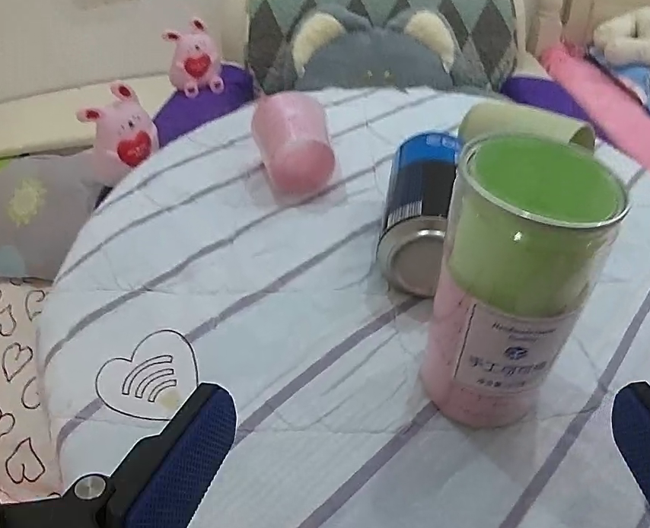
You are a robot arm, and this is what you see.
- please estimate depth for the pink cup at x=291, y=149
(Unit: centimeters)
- 35.2 cm, roughly.
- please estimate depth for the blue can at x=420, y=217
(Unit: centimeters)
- Looks like 25.3 cm.
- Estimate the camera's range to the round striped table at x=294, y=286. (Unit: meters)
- Looks like 0.300 m.
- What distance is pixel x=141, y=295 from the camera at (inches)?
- That's 11.7 in.
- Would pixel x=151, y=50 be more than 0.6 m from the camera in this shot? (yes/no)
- Yes.
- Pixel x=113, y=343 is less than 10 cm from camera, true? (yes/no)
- No.
